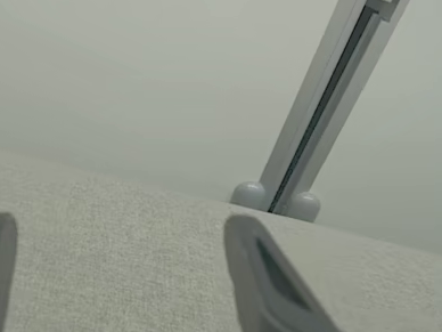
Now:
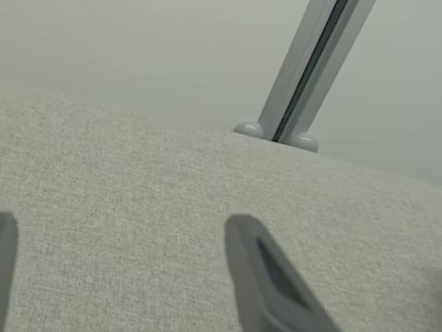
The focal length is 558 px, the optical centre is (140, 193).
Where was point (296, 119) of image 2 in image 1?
[297, 180]
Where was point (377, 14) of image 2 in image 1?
[377, 77]
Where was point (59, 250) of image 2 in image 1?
out of view
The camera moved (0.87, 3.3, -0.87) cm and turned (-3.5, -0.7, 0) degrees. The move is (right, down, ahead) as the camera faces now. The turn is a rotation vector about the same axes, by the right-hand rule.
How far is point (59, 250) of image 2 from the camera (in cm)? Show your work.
In image 1: out of view, so can't triangulate
Depth ≈ 24.9 cm
